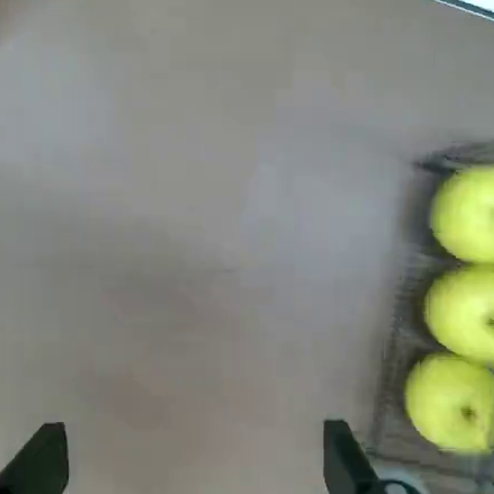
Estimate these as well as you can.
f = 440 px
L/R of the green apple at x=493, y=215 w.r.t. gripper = right
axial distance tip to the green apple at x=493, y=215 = 31.7 cm
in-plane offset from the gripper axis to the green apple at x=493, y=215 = right 29.5 cm, up 7.8 cm
